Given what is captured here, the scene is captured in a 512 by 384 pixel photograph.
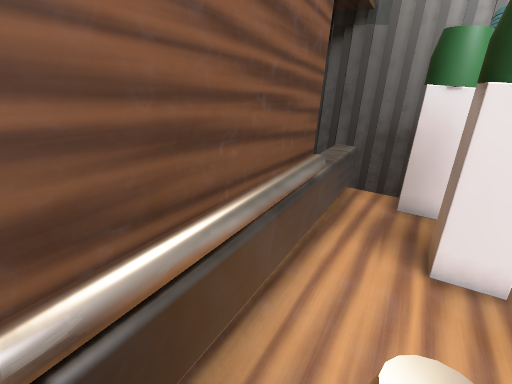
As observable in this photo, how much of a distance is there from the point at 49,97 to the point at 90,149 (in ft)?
0.156

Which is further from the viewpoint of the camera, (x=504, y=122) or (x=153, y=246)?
(x=504, y=122)

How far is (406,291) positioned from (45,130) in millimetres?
424

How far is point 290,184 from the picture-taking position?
35.0 centimetres

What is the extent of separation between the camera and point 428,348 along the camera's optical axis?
313 millimetres

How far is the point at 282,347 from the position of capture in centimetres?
30.1

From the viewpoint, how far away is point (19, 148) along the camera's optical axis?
20.1 cm

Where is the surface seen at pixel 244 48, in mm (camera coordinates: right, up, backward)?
(-15, 191, -411)

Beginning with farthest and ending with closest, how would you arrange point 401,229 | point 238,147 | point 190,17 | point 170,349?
point 401,229 → point 238,147 → point 190,17 → point 170,349

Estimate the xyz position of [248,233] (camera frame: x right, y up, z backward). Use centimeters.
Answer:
(-0.7, -3.9, -29.0)

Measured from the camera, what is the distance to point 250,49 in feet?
1.395

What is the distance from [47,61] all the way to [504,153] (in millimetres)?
454

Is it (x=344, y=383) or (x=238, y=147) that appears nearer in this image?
(x=344, y=383)

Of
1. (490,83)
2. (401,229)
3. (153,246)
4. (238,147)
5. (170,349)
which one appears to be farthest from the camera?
(401,229)

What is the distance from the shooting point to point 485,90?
13.81 inches

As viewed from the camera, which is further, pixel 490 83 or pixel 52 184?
pixel 490 83

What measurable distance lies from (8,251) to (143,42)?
0.193m

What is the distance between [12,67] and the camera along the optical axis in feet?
0.617

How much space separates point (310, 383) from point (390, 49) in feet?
4.976

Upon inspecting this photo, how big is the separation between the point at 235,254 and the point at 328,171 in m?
0.311

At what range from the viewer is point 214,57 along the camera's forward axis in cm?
35.9

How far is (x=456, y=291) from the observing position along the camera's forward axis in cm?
40.8

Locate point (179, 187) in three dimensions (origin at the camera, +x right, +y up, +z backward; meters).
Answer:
(-0.088, 0.005, -0.354)
